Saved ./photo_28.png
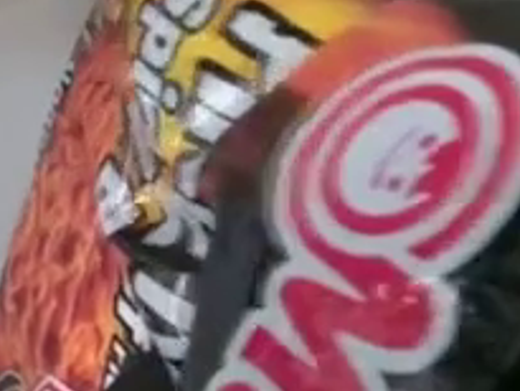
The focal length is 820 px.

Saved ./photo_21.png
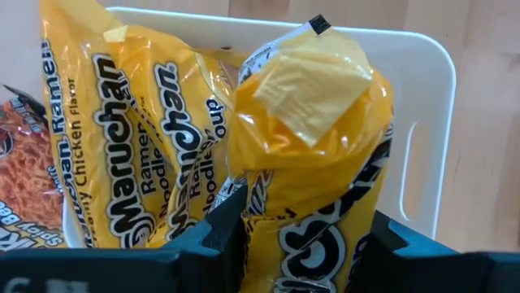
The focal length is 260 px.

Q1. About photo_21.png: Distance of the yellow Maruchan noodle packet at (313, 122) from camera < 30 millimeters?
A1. Nope

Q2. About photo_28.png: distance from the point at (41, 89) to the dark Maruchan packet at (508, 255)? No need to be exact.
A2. Roughly 118 millimeters

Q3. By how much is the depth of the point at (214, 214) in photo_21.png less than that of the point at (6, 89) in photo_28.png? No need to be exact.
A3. 84 millimeters

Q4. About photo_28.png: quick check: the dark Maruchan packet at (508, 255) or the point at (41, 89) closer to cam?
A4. The dark Maruchan packet at (508, 255)

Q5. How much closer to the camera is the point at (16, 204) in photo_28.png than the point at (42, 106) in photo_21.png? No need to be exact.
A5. 31 millimeters

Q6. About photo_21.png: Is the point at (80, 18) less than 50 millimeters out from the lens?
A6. Nope

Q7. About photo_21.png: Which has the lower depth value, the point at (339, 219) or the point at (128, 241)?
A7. The point at (339, 219)

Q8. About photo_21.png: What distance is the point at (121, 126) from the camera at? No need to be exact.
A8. Roughly 120 millimeters

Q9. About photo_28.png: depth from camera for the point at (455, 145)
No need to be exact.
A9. Roughly 65 millimeters

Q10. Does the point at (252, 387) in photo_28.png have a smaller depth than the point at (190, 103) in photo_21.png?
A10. Yep

